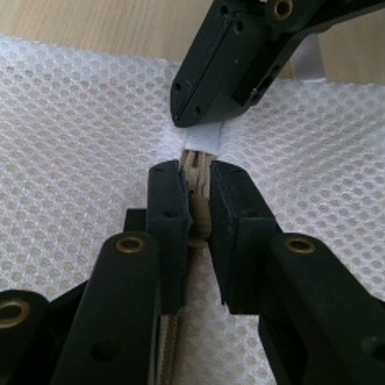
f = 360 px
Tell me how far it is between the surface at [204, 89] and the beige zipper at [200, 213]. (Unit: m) ~0.038 m
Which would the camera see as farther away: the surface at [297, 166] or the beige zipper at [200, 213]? the surface at [297, 166]
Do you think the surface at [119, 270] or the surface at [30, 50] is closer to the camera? the surface at [119, 270]
